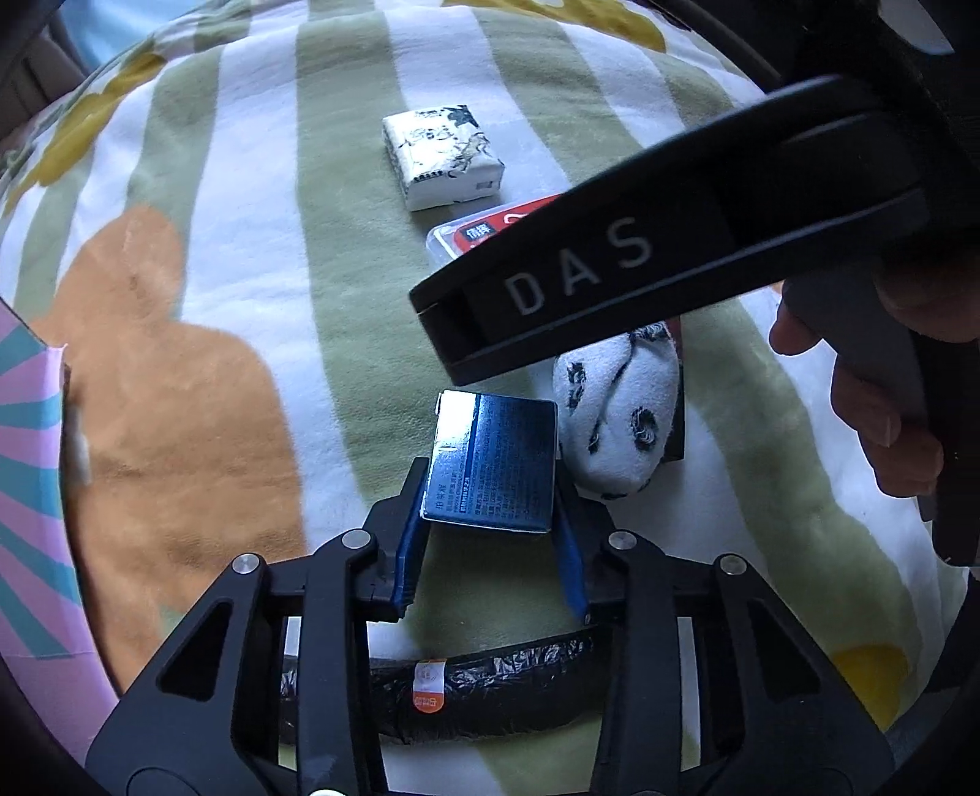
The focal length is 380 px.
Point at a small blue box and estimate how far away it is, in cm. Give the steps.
Pixel: (493, 461)
Edges: (479, 528), (493, 394)
Span in the image = sqrt((493 - 479)^2 + (528 - 394)^2) = 135 px
True span: about 3.7 cm
Depth = focal length * true span / span in the image = 380 * 3.7 / 135 = 10.4 cm
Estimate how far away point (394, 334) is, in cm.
13.9
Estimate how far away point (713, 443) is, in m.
0.14
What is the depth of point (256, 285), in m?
0.14
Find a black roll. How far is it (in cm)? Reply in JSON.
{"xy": [490, 691], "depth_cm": 8.1}
